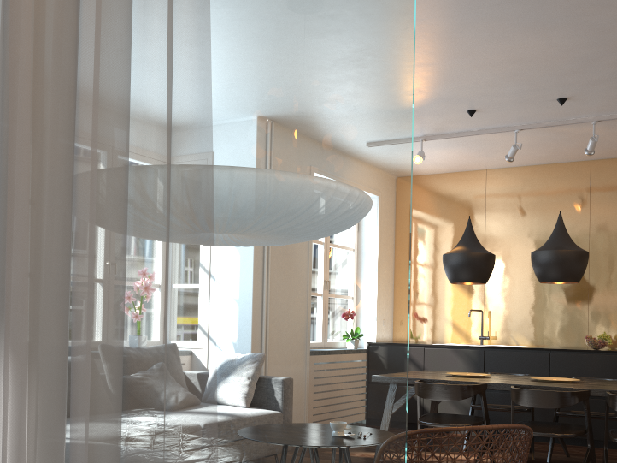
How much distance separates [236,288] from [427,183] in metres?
6.79

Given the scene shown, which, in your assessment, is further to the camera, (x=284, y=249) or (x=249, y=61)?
(x=249, y=61)

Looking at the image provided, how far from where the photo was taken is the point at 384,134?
191 centimetres

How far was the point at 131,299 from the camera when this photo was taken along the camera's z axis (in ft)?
3.41

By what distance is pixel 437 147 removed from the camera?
292 inches

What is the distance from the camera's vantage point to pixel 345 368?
6.20 ft

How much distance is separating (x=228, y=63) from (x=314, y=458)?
1120 mm

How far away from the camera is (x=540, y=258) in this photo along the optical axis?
5574 millimetres

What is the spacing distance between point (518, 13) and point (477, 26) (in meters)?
0.27

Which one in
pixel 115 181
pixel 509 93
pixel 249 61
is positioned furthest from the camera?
pixel 509 93

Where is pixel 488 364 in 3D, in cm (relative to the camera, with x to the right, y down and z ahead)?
(176, 130, 734)

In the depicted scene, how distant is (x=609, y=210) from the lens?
7.64 m

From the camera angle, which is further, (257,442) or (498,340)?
(498,340)

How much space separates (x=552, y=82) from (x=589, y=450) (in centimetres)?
254

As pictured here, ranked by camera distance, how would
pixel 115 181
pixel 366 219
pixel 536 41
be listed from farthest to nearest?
pixel 536 41, pixel 366 219, pixel 115 181

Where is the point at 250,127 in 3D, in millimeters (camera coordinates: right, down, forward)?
(-160, -283, 2127)

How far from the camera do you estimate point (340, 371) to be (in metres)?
1.90

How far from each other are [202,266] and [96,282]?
8.5 inches

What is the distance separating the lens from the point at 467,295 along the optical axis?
8258mm

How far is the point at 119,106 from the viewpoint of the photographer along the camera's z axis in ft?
3.21

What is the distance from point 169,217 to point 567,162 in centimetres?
743

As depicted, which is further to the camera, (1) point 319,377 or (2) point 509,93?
(2) point 509,93

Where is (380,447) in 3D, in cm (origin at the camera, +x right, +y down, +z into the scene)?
(18, 53, 181)
